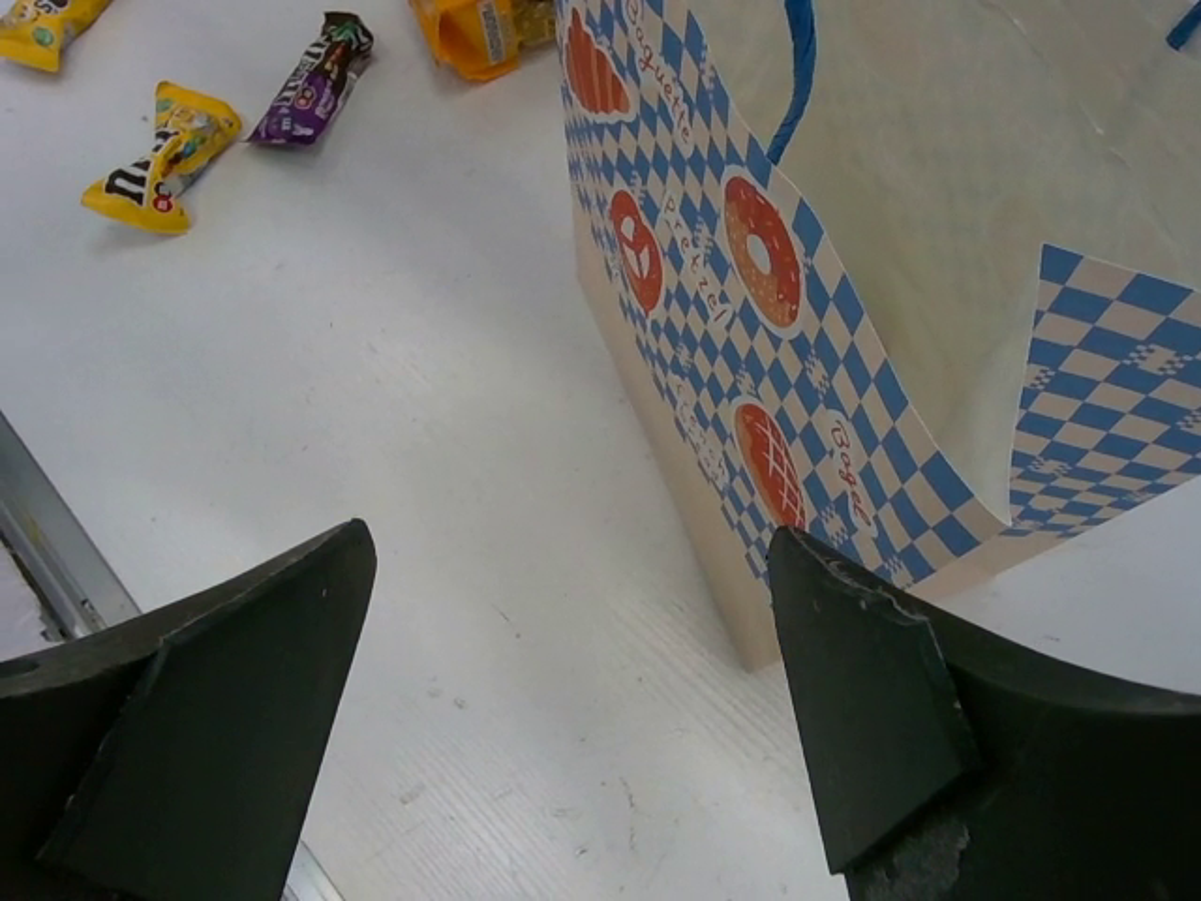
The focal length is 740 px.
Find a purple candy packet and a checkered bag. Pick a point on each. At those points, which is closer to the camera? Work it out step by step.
Purple candy packet: pixel (310, 85), depth ≈ 54.8 cm
Checkered bag: pixel (751, 320), depth ≈ 23.6 cm
Depths: 23.6 < 54.8
Closer: checkered bag
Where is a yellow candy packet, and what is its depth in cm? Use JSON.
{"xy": [160, 151], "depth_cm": 51.5}
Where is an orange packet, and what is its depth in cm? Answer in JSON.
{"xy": [479, 29], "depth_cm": 52.5}
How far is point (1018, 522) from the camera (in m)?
0.309
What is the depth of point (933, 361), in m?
0.404
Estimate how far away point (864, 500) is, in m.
0.203
